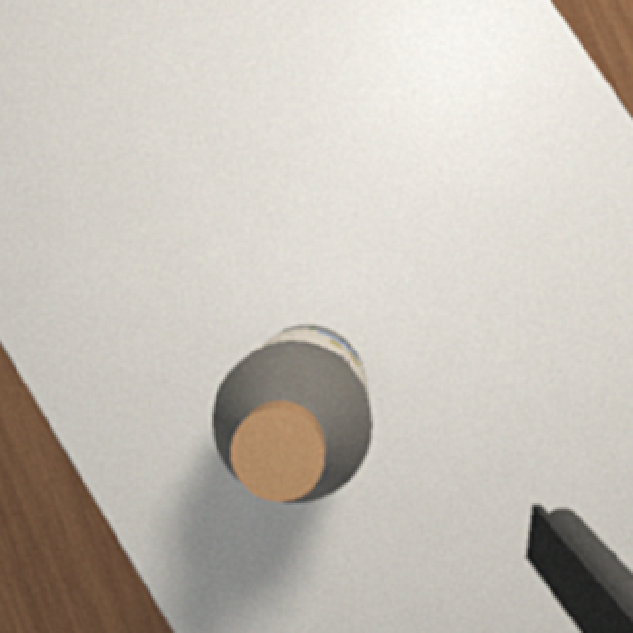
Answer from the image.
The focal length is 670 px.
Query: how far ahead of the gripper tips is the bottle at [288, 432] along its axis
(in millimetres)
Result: 92 mm in the pointing direction.
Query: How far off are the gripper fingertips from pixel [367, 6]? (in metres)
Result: About 0.315 m.
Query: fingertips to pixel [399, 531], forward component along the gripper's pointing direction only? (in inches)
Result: 8.5 in.
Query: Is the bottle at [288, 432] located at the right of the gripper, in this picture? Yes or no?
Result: Yes.
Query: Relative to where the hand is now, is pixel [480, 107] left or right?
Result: Right, that's it.
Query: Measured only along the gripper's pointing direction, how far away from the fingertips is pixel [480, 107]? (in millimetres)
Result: About 253 mm, forward only.
